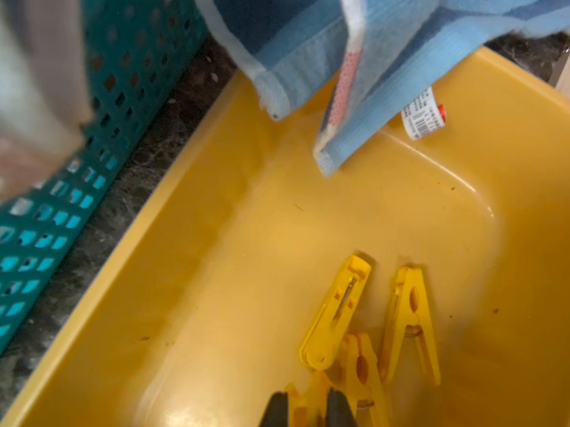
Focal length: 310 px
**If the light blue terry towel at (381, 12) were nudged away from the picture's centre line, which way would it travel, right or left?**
right

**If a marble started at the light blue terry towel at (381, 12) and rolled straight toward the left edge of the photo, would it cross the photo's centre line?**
yes

